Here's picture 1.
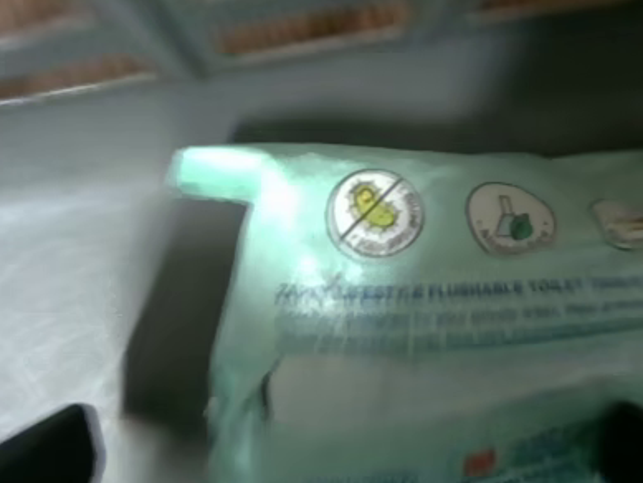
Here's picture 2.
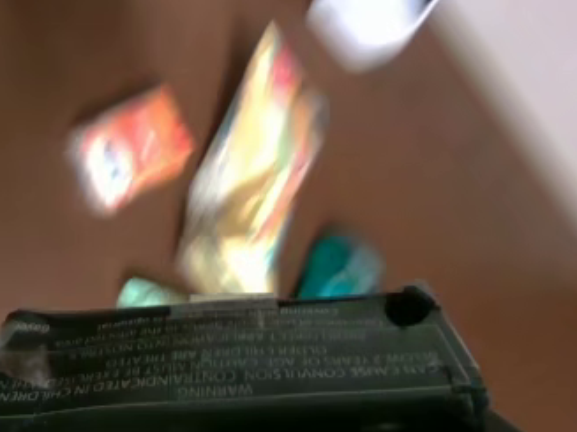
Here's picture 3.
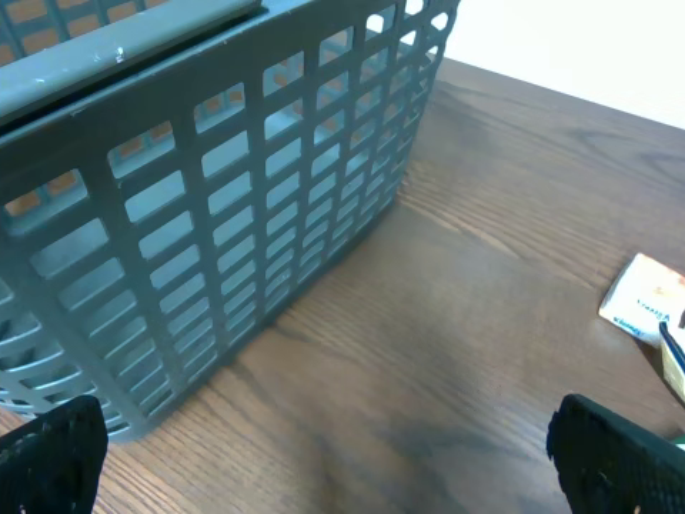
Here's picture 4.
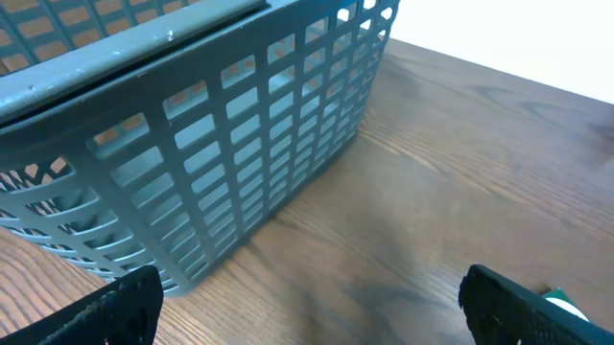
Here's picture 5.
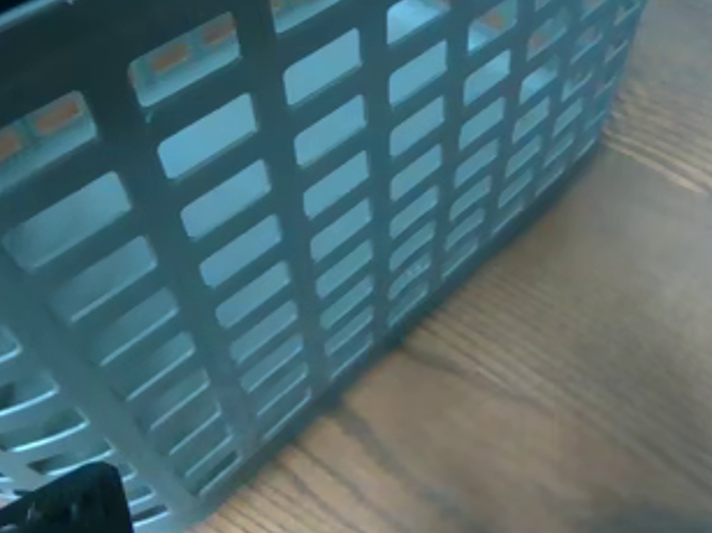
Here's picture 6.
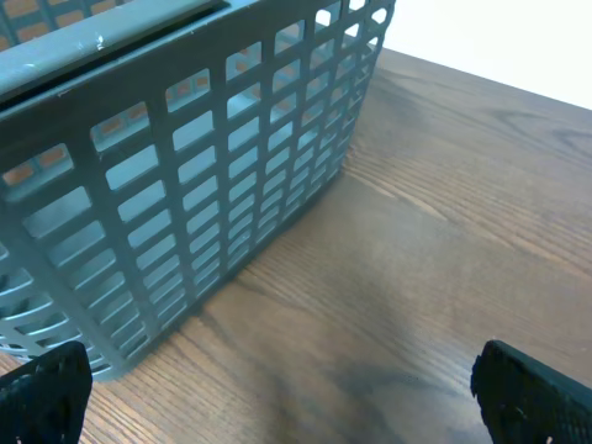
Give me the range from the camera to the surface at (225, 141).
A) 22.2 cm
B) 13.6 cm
A
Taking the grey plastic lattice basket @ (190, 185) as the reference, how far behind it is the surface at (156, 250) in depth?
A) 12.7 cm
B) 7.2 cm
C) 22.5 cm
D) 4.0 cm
B
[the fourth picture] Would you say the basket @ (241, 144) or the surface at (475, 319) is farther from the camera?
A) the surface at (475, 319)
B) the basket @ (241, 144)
B
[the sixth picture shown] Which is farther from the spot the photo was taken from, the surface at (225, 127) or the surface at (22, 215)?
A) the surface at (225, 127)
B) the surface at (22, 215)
A
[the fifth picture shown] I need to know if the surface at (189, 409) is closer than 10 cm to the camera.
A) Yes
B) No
B
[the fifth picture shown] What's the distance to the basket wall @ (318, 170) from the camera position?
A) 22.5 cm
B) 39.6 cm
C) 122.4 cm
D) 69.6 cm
A
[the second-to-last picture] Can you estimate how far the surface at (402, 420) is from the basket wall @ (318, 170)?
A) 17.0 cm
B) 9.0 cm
A
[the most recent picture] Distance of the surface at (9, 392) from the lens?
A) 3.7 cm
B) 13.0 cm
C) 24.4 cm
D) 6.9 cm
D
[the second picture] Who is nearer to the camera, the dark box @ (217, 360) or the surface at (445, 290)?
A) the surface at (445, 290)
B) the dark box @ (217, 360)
B
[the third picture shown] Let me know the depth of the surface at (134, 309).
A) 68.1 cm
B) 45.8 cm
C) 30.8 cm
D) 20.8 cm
D
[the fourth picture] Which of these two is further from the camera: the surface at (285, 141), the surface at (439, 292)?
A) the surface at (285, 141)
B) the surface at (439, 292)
B
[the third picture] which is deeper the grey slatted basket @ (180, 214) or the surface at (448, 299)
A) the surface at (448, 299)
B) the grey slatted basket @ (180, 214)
A
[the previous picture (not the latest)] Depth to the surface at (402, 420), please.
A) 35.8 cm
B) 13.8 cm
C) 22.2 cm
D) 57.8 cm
A
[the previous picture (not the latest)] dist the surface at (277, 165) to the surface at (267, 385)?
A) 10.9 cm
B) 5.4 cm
A
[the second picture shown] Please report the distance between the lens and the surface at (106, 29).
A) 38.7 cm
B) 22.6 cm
A
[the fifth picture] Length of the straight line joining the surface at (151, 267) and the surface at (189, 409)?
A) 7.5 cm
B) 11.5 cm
A
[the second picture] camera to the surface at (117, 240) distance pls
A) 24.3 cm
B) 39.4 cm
B
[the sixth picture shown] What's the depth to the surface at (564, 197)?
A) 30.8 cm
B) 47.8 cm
B
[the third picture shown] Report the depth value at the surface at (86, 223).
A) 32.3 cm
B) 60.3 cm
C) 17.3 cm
C
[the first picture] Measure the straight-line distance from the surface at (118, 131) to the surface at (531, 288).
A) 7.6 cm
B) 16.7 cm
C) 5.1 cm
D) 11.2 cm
A
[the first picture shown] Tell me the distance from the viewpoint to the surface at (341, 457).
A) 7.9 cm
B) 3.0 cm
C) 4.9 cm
A
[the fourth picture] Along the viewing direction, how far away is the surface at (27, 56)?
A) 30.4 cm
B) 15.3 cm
A
